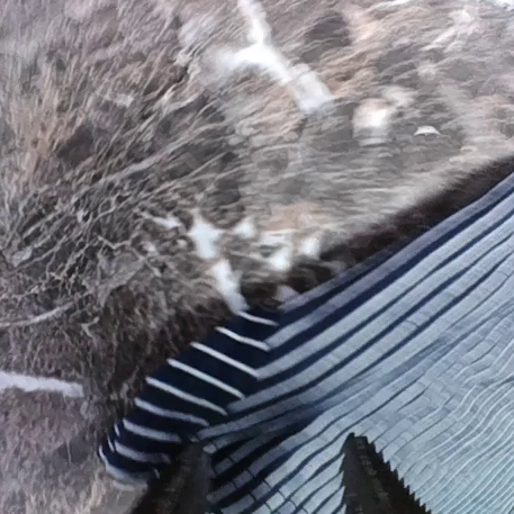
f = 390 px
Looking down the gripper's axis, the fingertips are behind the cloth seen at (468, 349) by 39 mm.
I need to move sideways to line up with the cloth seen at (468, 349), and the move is 72 mm to the right.
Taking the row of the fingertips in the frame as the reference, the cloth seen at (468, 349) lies above it.
